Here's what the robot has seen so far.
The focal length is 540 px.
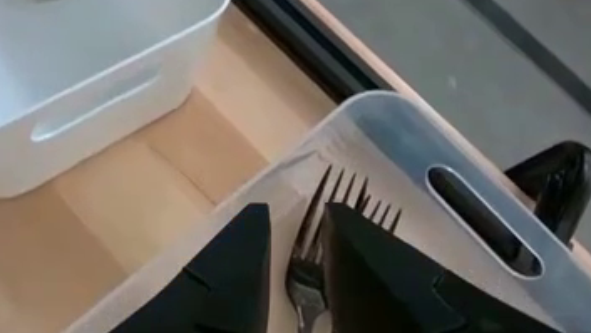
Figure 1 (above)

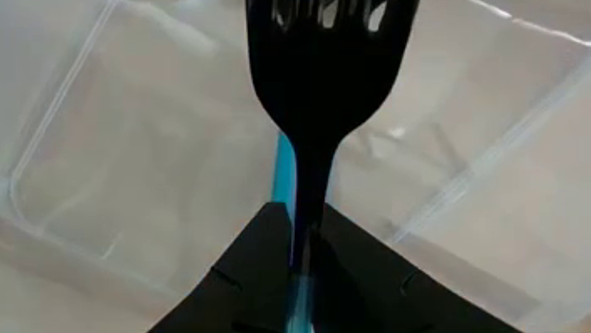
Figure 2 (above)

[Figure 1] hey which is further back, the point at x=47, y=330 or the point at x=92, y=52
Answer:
That's the point at x=92, y=52.
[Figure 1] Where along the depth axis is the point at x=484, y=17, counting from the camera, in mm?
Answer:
About 1505 millimeters from the camera.
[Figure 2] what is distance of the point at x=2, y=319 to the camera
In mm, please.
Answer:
215 millimeters.
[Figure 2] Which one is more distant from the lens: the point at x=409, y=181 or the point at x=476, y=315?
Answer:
I think the point at x=409, y=181.
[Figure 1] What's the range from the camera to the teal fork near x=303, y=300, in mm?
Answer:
I'd estimate 248 millimeters.
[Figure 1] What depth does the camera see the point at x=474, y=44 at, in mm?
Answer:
I'd say 1460 millimeters.
